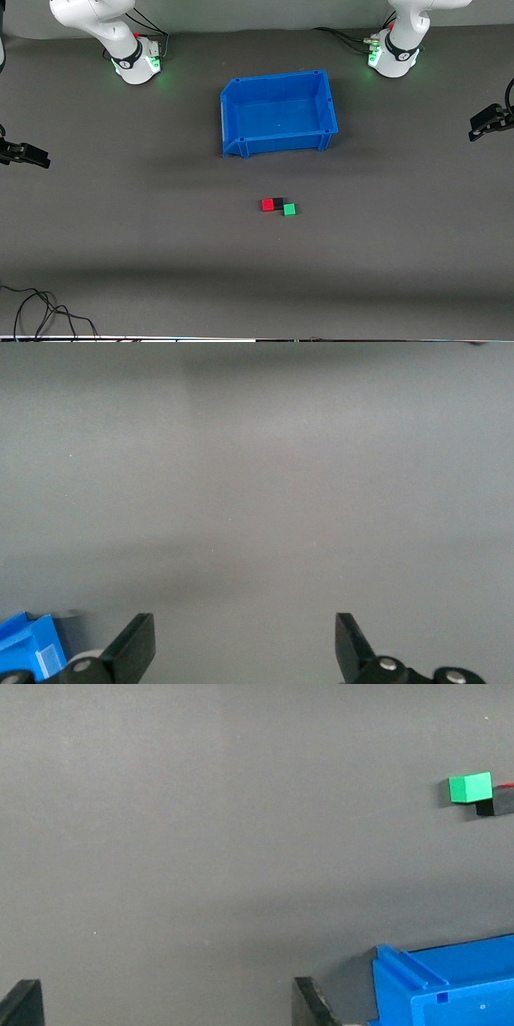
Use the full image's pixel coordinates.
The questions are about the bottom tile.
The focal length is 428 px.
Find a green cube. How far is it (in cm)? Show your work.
Location: (470, 787)
Edges: (469, 775), (472, 803)
Size in the image = √((472 − 469)² + (803 − 775)²) = 28 px
Real size ≈ 3.8 cm
Distance = focal length × real size / size in the image = 428 × 3.8 / 28 = 58.1 cm
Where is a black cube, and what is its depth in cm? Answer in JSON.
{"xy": [503, 801], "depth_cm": 55.8}
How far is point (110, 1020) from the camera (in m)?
0.623
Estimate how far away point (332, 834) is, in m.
0.593
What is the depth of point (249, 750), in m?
0.576
